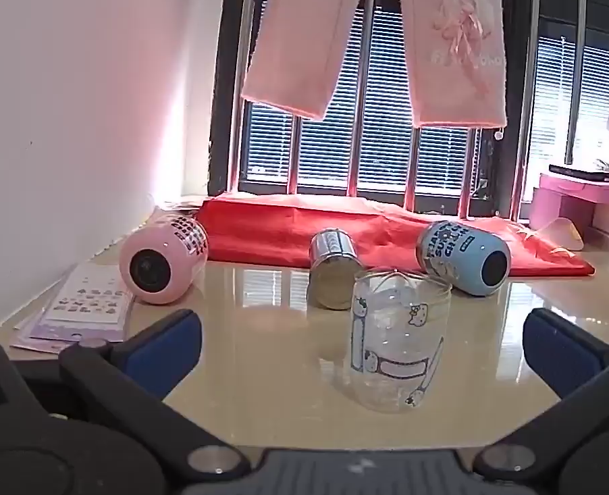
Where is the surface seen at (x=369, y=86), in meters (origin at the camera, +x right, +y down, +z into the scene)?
(0.142, -0.356, 1.077)

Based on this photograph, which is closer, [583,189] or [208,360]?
[208,360]

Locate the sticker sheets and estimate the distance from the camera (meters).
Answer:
[86, 307], 0.484 meters

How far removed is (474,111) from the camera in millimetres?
961

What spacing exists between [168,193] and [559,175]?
0.856 meters

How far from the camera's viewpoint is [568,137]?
1081 mm

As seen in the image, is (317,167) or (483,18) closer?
(483,18)

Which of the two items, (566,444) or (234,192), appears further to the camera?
(234,192)

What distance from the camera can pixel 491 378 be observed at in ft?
1.332

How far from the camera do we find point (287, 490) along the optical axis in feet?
0.188

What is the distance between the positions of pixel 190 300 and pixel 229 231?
0.269 meters

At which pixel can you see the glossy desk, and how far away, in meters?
(487, 325), 0.529 meters

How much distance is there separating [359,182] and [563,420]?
1.094 metres

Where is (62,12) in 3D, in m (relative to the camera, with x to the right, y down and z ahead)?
(-0.273, -0.245, 0.465)

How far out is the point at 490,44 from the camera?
0.926 m

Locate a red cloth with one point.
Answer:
(298, 226)

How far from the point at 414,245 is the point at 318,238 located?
0.809 ft

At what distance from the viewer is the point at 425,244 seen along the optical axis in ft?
2.203

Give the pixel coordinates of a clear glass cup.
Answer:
(399, 338)

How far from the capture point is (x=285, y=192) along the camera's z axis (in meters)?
1.144

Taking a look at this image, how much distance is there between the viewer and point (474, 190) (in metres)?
1.195
